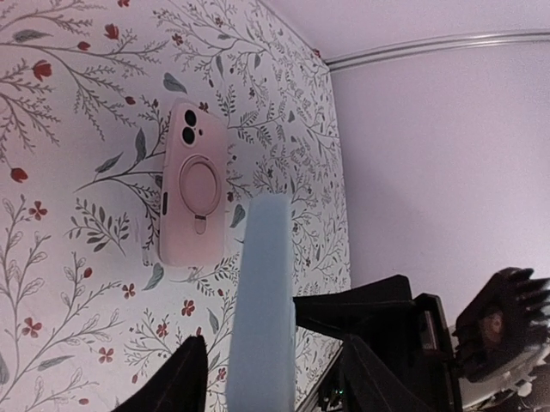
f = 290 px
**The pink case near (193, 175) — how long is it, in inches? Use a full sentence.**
At full length, the pink case near (193, 175) measures close to 5.9 inches.

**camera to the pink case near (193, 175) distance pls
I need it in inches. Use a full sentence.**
From the lens, the pink case near (193, 175) is about 10.2 inches away.

